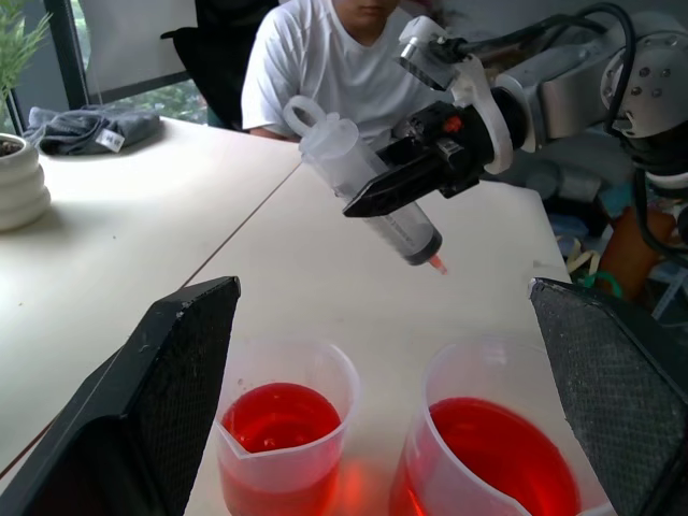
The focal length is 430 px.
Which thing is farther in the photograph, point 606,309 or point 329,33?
point 329,33

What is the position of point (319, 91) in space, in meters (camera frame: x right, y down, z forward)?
(-0.058, -0.375, 0.935)

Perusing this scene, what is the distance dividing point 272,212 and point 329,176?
0.855ft

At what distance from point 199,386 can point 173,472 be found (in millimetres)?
15

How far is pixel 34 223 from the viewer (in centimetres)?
45.3

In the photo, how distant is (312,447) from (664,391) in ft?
0.56

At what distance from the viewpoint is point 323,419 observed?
24.1cm

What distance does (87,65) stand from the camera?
1092 millimetres

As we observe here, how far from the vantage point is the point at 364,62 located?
0.94 metres

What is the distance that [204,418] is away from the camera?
7.9 cm

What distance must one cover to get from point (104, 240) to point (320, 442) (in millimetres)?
352

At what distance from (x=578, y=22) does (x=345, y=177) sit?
0.18m

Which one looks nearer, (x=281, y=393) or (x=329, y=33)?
(x=281, y=393)

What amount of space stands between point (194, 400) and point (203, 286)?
0.02 m

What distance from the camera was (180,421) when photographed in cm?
6.8

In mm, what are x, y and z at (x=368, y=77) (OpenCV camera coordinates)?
(50, -415, 954)

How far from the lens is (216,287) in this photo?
0.09 metres

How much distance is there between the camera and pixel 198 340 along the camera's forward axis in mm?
76

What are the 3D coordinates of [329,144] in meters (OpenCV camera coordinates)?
(-0.010, -0.073, 0.264)

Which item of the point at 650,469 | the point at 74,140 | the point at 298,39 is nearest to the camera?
the point at 650,469

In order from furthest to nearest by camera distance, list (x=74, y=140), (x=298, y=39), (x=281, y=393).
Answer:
1. (x=298, y=39)
2. (x=74, y=140)
3. (x=281, y=393)

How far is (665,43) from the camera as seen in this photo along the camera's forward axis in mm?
243

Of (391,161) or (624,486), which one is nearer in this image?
(624,486)
